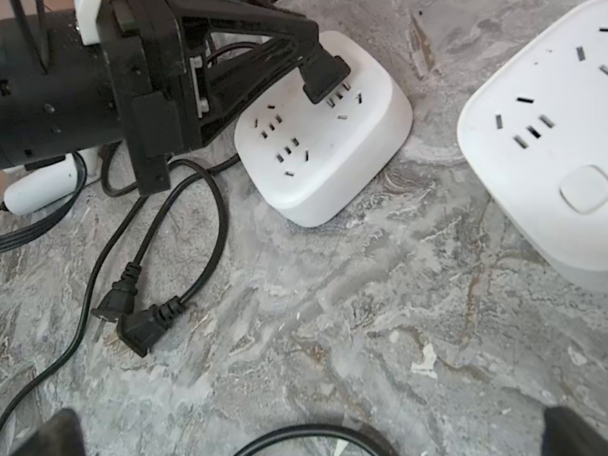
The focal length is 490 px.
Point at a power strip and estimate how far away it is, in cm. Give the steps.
Location: (326, 178)
Edges: (260, 194), (384, 68)
Size in pixels = √((384 − 260)² + (194 − 68)²) = 177 px
True size ≈ 9.5 cm
Depth = focal length × true size ÷ size in pixels = 490 × 9.5 ÷ 177 = 26.3 cm
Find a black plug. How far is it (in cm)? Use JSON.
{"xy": [326, 83], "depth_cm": 27.2}
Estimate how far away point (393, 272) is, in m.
0.251
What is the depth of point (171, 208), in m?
0.385
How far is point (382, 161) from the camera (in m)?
0.273
